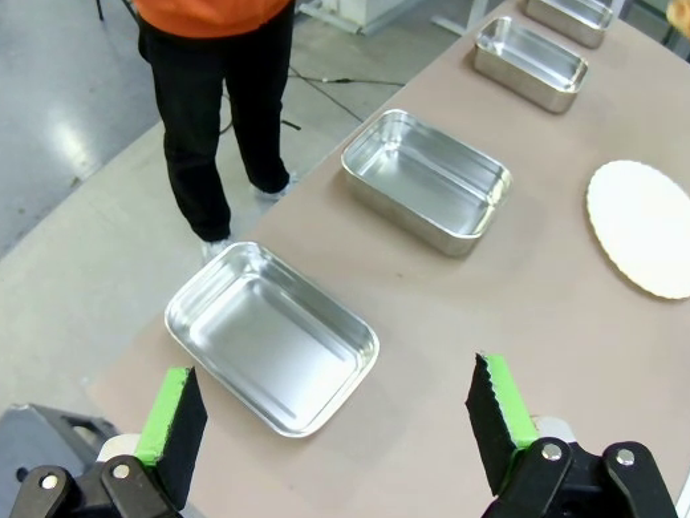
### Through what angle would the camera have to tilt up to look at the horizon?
60 degrees

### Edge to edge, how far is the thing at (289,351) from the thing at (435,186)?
0.125 m

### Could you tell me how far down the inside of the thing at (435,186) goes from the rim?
0.048 m

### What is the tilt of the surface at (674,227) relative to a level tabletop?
4 degrees

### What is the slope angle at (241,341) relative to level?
0 degrees

